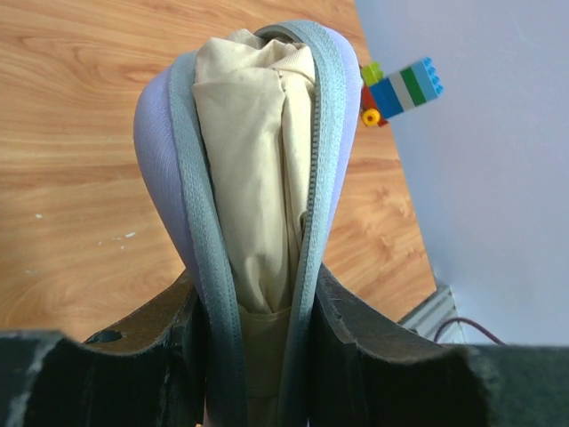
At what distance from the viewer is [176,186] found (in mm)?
91

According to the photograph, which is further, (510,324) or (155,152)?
(510,324)

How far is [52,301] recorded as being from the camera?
10.16 inches

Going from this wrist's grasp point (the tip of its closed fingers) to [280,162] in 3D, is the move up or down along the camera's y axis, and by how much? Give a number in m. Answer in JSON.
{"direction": "up", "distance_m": 0.031}

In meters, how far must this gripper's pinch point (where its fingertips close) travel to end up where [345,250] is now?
0.410

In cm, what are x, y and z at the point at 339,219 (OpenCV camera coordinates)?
(7.7, 0.8, 55.1)

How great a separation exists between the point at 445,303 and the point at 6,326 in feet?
2.393

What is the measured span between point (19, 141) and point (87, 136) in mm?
51

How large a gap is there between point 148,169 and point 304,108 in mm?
41

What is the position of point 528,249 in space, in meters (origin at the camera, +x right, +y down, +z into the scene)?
(0.431, 0.064, 0.700)

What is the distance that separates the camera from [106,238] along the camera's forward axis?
0.297 metres

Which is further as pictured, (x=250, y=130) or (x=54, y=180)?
(x=54, y=180)

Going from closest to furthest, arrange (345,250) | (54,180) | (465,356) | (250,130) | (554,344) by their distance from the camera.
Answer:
(465,356), (250,130), (54,180), (345,250), (554,344)

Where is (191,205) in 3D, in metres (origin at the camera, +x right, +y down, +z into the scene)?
(-0.022, -0.002, 0.089)

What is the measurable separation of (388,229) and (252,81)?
0.599m

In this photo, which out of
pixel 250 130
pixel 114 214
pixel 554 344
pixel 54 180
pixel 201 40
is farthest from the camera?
pixel 554 344

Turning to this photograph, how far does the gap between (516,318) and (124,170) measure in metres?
0.731

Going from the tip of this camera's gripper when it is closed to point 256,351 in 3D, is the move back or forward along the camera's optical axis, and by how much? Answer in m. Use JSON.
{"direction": "back", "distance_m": 0.050}

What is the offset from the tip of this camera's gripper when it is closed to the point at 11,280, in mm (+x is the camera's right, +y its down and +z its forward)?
(-171, 26, 93)

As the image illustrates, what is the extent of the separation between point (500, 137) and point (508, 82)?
94 millimetres

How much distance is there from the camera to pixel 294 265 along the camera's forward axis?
0.317 feet

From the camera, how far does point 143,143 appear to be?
9.3 cm

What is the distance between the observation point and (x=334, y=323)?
85mm

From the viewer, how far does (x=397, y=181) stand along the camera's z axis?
2.404 ft

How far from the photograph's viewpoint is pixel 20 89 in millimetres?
274

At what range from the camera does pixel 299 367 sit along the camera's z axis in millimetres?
97

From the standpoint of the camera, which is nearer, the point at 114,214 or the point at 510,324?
the point at 114,214
